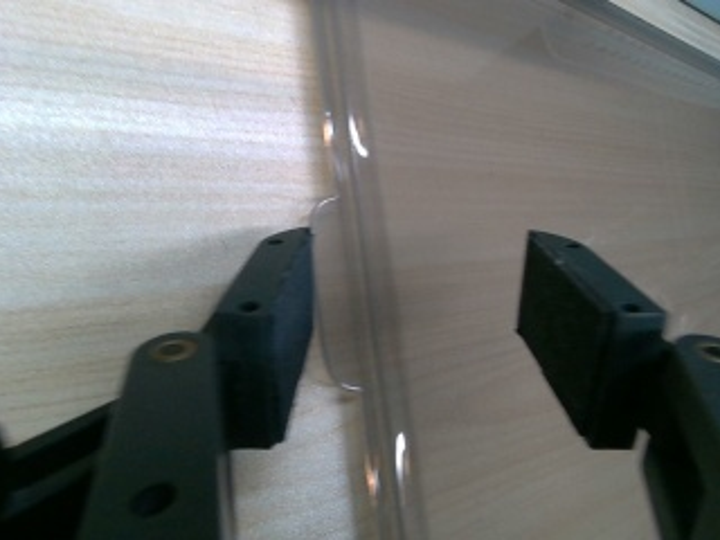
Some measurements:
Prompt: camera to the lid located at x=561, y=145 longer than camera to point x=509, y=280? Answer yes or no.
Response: Yes

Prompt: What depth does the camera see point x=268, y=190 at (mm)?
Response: 113 millimetres

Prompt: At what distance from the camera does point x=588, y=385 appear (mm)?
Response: 74 millimetres

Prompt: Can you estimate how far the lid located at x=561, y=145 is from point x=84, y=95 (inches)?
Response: 5.9 inches

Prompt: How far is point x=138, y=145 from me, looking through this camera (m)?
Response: 0.100 metres

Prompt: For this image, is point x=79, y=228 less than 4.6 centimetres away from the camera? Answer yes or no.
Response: No

